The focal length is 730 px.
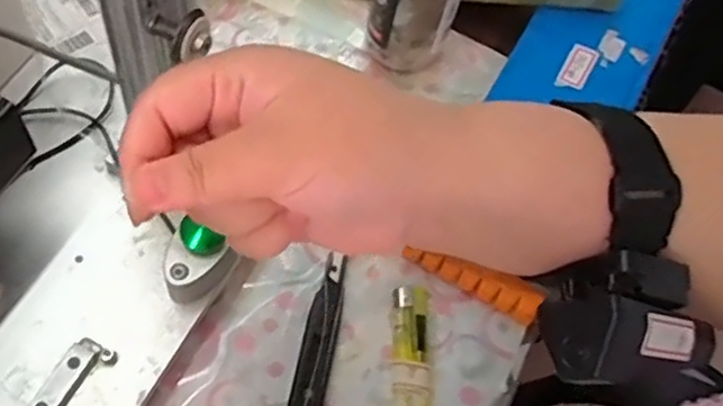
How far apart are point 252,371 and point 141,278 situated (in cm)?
7.6

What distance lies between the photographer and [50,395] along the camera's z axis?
327mm

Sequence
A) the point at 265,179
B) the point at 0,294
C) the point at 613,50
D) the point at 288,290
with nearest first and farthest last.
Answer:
the point at 265,179
the point at 0,294
the point at 288,290
the point at 613,50

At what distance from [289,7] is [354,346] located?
239 millimetres

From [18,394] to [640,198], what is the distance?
28.1 centimetres

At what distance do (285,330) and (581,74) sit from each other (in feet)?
0.810

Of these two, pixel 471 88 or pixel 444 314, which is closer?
pixel 444 314

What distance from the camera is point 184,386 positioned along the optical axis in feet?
1.210

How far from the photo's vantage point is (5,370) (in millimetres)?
331

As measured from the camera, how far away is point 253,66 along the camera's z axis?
0.245m

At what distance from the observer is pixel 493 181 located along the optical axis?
0.250m

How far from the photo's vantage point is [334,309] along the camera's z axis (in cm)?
40.0

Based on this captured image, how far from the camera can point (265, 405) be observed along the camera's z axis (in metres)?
0.368

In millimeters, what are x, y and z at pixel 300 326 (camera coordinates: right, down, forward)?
(-33, 67, 392)

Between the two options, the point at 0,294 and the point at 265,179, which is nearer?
the point at 265,179

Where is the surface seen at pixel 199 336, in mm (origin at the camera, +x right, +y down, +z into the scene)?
(-88, 73, 386)

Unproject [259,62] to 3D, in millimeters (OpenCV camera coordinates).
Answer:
(-35, -48, 247)

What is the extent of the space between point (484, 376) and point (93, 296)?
0.690 feet

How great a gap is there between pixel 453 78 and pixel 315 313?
18.3 centimetres

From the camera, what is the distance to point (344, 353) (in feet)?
1.281

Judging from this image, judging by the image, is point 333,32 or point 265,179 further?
point 333,32

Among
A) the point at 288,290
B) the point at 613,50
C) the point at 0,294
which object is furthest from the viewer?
the point at 613,50

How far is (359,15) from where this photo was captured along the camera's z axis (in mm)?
498
